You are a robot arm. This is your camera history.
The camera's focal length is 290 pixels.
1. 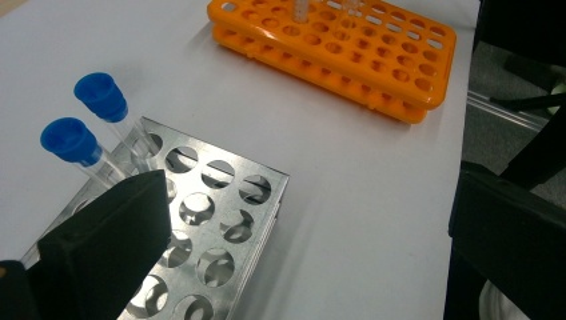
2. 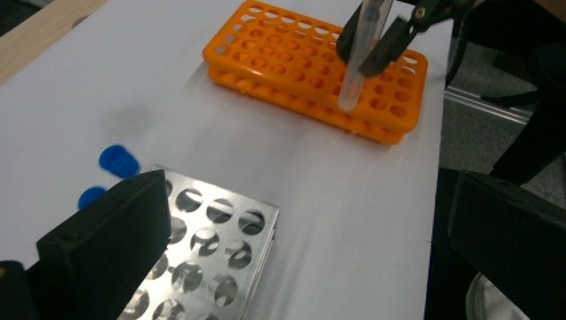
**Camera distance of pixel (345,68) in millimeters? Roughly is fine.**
325 mm.

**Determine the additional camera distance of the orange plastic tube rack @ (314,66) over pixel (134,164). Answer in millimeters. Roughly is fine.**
157 mm.

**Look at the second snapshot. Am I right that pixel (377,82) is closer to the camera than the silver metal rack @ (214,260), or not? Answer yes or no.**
No.

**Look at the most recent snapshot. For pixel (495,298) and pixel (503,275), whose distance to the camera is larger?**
Pixel (495,298).

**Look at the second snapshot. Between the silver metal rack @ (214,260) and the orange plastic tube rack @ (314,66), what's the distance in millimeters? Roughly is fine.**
232 mm.

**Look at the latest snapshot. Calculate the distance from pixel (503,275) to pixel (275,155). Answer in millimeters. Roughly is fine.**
254 mm.

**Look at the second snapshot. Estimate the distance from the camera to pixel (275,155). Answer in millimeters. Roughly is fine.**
315 mm.

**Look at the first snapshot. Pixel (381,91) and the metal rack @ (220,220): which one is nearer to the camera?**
The metal rack @ (220,220).

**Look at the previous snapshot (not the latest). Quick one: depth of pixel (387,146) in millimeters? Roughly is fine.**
287 mm.

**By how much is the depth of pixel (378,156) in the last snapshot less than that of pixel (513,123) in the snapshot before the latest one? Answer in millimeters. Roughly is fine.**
901 mm.

